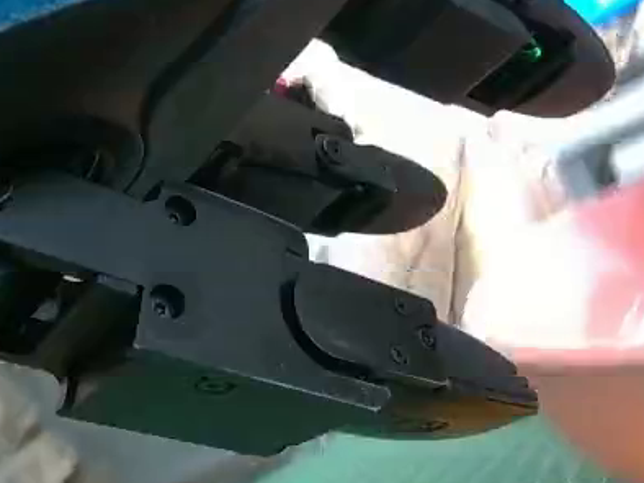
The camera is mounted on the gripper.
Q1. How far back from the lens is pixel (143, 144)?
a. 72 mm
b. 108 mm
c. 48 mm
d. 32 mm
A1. a

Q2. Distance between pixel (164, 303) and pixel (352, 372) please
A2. 28 mm

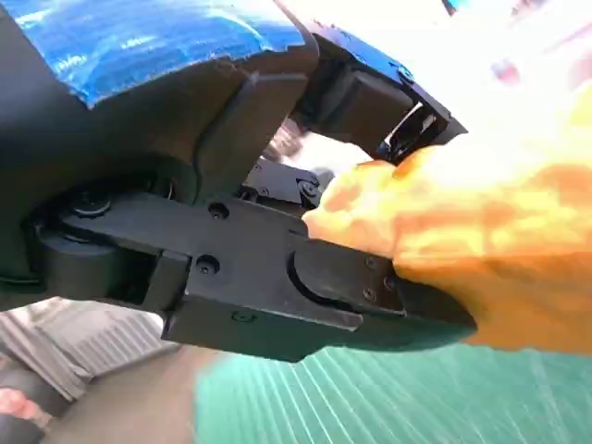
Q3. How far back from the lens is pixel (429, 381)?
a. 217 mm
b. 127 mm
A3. a

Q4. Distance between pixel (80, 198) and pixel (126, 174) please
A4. 8 mm

